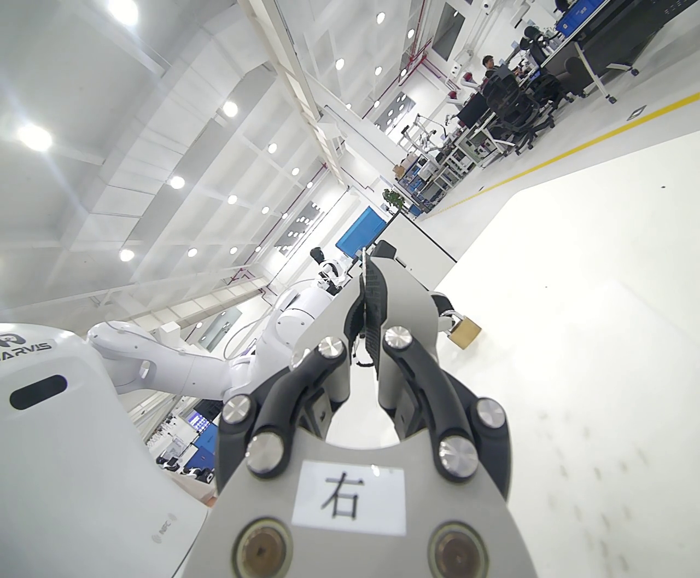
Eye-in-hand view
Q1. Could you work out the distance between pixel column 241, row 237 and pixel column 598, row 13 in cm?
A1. 598 centimetres

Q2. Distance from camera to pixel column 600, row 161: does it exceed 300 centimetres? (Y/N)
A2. N

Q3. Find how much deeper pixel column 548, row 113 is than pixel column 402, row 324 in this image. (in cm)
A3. 326 centimetres

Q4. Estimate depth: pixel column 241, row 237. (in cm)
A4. 574 centimetres

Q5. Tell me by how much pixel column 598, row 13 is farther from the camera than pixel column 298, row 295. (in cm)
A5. 115 centimetres

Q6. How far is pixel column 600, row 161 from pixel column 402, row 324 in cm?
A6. 238 centimetres

